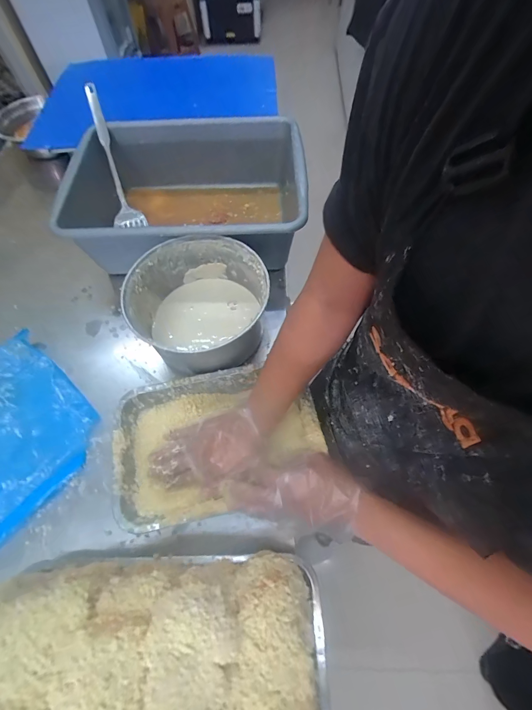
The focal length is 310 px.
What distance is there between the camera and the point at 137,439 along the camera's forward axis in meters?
0.504

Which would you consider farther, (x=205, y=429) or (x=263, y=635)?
(x=205, y=429)

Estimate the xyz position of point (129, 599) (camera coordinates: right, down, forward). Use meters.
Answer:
(-0.124, 0.223, 0.283)

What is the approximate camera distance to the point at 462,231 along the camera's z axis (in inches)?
6.17

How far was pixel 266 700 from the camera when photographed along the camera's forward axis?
243 mm

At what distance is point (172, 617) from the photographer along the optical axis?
26.3 centimetres

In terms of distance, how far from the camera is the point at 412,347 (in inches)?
7.05

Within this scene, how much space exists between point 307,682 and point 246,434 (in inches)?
9.97

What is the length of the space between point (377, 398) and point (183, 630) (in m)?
0.272

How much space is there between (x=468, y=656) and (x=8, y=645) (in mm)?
1368

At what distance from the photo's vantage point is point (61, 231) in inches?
20.98

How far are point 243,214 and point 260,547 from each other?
2.224 feet

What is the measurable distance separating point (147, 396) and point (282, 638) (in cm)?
36.5

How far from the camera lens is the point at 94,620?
0.268m

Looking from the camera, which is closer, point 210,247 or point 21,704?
point 21,704

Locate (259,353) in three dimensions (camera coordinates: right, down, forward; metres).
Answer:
(-0.013, -0.003, 0.596)

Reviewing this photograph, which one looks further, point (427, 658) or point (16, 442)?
point (427, 658)

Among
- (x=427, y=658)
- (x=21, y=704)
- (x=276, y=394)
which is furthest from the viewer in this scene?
(x=427, y=658)

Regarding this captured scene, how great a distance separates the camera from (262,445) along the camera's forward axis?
449 mm

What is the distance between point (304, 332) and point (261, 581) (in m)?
0.265

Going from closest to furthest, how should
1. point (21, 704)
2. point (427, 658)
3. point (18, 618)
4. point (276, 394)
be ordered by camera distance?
point (21, 704), point (18, 618), point (276, 394), point (427, 658)

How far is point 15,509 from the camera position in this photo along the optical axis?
0.458 metres

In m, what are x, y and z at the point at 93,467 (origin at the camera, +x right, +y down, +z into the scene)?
(-0.275, 0.179, 0.495)
